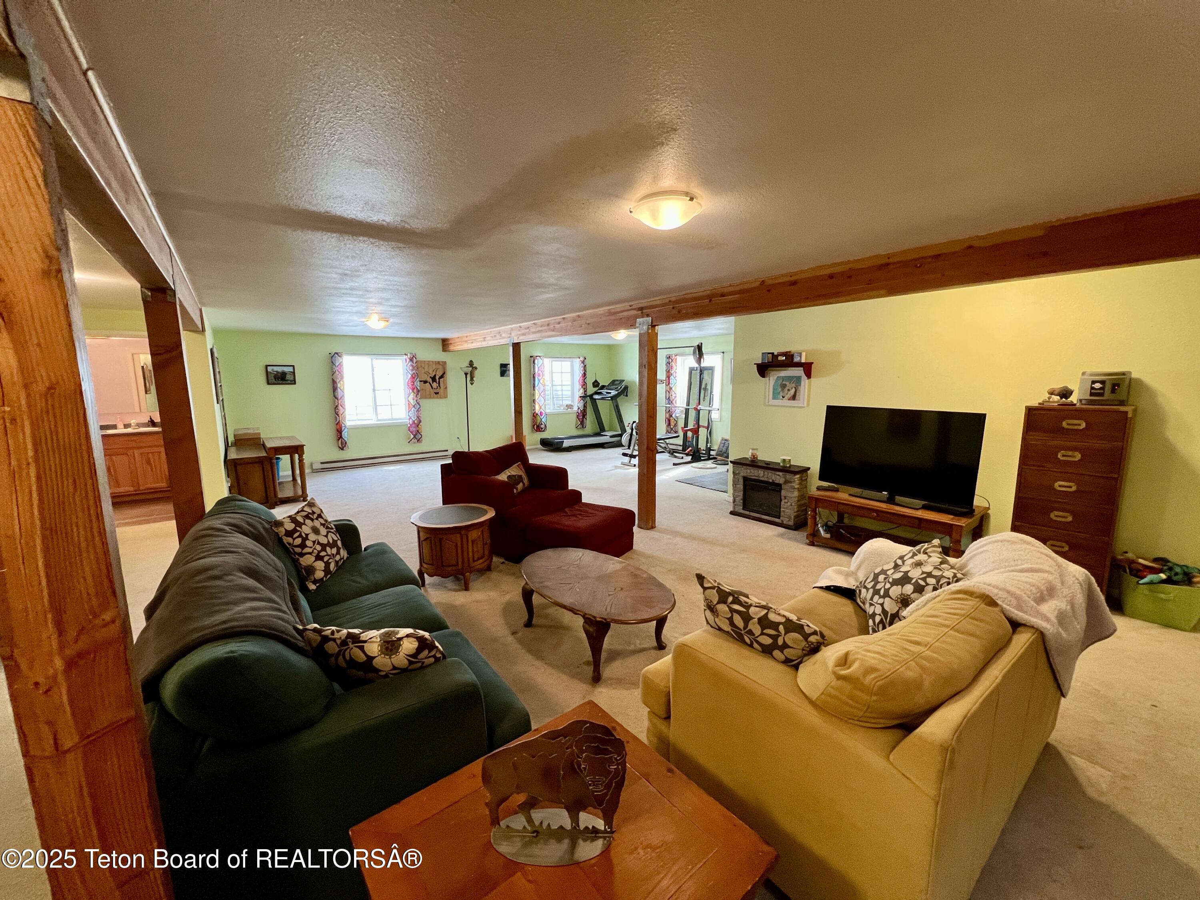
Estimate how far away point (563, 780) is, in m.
0.961
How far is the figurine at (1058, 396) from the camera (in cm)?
337.5
